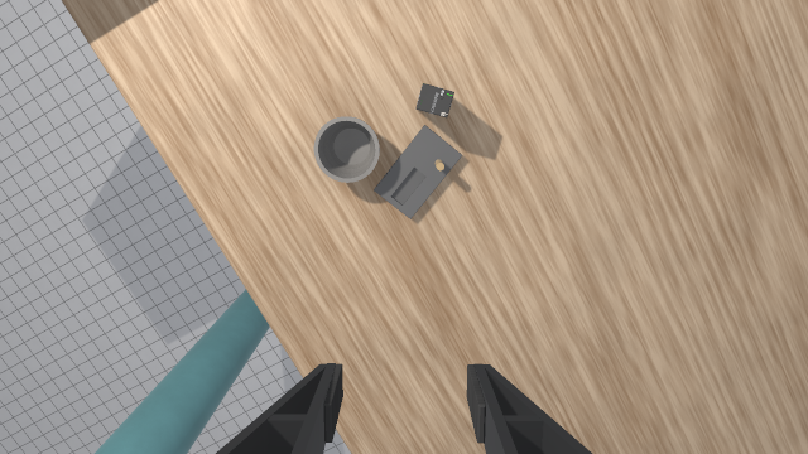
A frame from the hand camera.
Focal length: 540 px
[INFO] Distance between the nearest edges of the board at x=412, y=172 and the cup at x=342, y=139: 1.5 centimeters
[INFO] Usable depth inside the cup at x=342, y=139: 3.7 centimeters
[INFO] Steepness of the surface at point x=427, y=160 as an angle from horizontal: 0°
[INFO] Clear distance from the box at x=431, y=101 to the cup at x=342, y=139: 3.8 centimeters
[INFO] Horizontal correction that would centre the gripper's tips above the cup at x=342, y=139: 6.1 centimeters
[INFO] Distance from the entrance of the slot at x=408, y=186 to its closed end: 0.5 centimeters
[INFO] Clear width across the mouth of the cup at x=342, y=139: 4.7 centimeters
